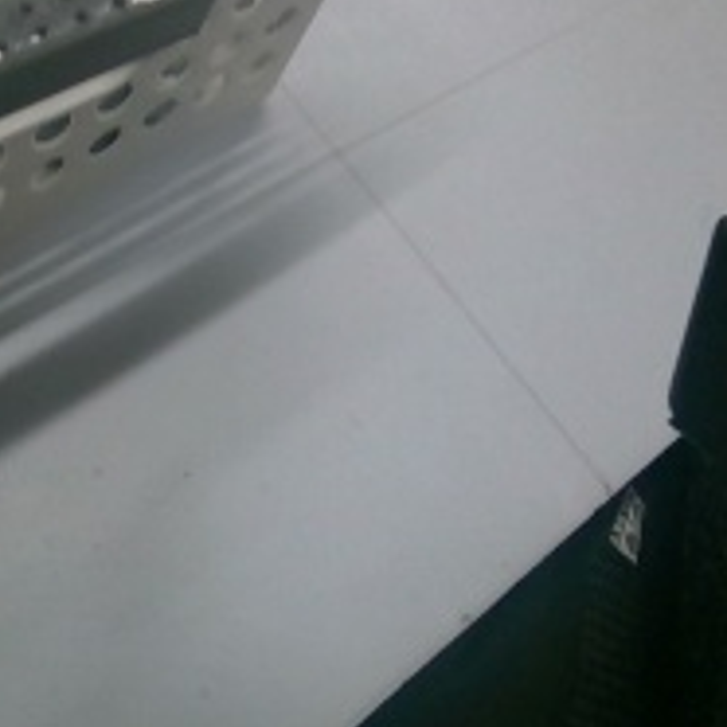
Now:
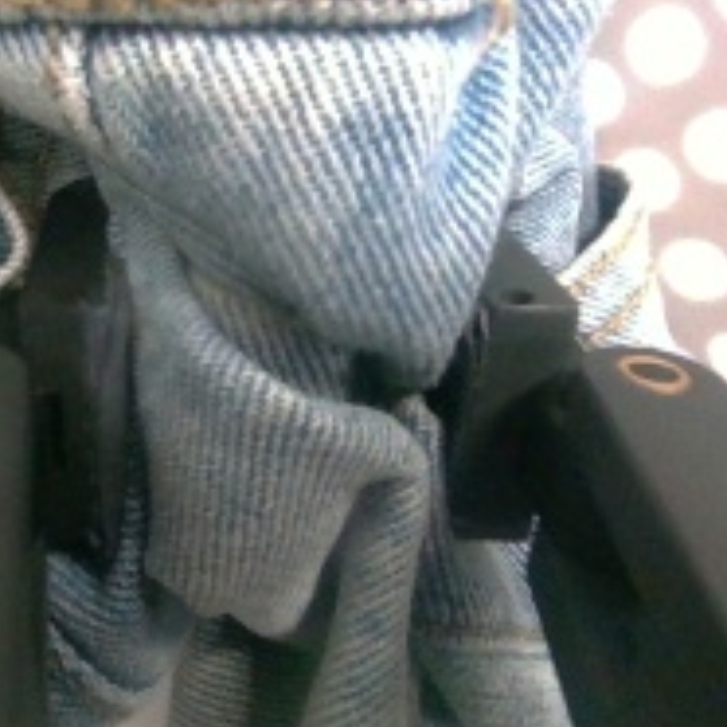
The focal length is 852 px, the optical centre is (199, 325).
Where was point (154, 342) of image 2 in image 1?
out of view
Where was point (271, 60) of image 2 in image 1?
out of view
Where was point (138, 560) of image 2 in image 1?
out of view
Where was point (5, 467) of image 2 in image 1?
out of view
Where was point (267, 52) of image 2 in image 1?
out of view
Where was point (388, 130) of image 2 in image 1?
out of view
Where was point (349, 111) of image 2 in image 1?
out of view
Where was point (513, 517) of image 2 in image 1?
out of view
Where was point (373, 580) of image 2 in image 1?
out of view
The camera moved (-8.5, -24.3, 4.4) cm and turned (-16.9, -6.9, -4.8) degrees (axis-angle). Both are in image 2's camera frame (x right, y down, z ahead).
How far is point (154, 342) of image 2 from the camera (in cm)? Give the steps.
In image 1: out of view, so can't triangulate
Depth: about 8.7 cm
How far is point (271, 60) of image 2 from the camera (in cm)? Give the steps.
In image 1: out of view, so can't triangulate
Depth: about 6.8 cm
